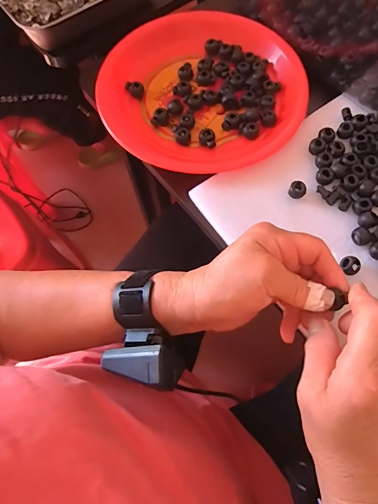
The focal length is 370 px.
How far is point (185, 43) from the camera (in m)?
0.411
